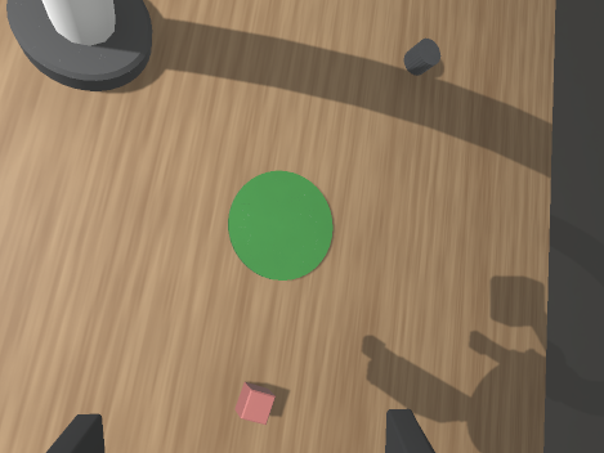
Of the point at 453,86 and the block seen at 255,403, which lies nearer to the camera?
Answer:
The block seen at 255,403.
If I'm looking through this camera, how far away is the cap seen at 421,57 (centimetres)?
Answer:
About 36.6 cm.
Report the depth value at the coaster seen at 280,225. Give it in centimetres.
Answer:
About 31.0 cm.
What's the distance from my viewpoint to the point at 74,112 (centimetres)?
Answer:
About 26.0 cm.
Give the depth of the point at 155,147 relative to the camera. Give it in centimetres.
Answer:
About 28.0 cm.
